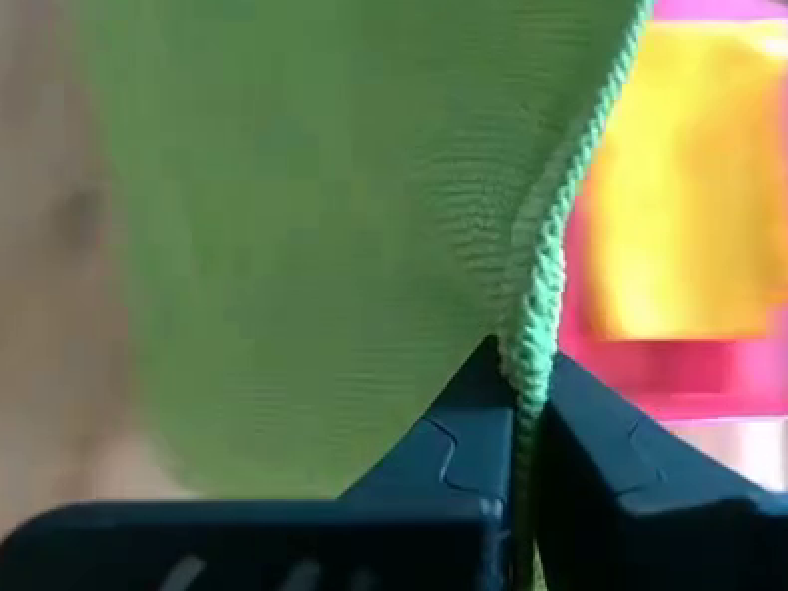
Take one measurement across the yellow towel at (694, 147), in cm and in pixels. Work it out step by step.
Actual size: about 20.5 cm
Endpoints: (691, 23), (700, 339)
Size in the image = sqrt((700 - 691)^2 + (339 - 23)^2) = 316 px
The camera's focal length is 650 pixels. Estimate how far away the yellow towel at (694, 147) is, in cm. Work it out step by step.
Depth = focal length * actual size / size in the image = 650 * 20.5 / 316 = 42.2 cm
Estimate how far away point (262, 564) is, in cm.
3.5
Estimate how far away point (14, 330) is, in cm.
28.7
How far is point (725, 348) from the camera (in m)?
0.434
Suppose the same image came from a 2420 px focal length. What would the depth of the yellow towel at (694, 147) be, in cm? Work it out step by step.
Depth = focal length * actual size / size in the image = 2420 * 20.5 / 316 = 157.0 cm
